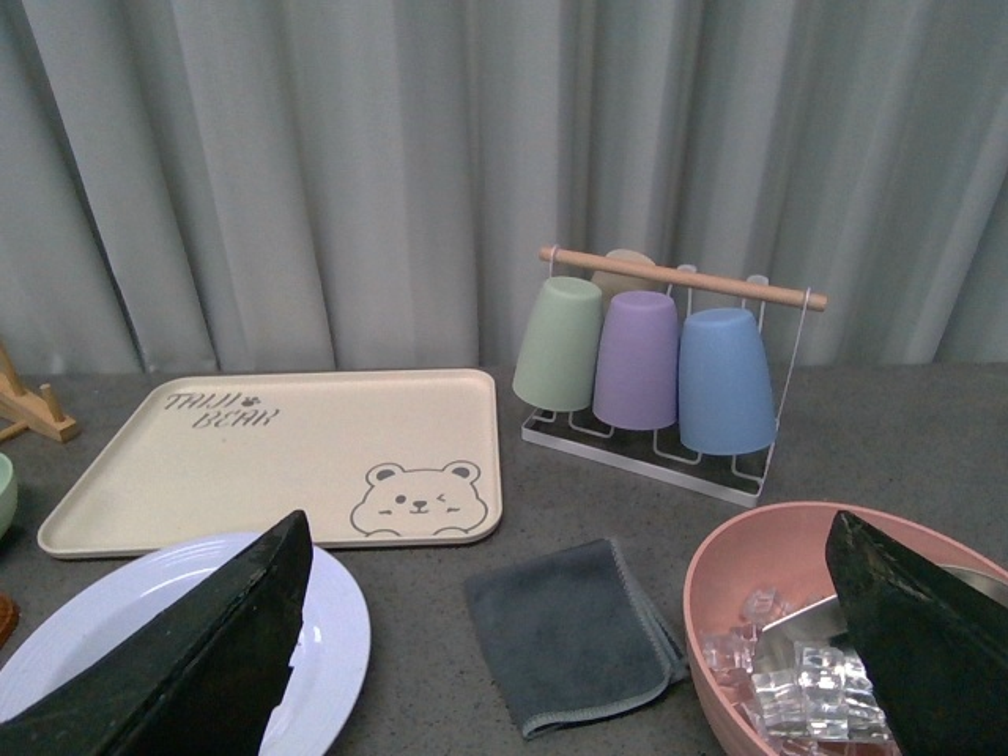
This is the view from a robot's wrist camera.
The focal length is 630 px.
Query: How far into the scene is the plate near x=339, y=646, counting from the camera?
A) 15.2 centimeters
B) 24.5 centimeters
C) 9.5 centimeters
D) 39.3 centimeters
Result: D
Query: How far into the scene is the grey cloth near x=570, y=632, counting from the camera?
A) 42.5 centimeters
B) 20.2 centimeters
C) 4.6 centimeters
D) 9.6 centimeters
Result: A
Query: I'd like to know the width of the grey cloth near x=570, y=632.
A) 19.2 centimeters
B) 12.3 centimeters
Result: B
